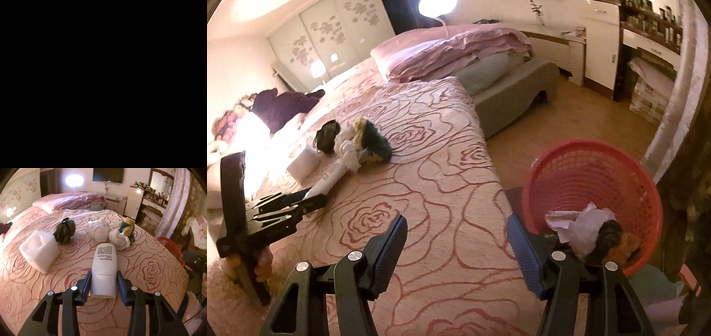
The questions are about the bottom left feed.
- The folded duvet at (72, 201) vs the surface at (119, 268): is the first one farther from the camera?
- yep
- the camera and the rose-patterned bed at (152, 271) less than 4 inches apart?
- nope
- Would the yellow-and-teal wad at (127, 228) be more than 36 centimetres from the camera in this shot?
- nope
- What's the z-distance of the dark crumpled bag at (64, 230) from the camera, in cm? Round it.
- 14 centimetres
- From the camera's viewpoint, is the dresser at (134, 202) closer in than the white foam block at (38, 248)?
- nope
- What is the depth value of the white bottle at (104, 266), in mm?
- 119 millimetres
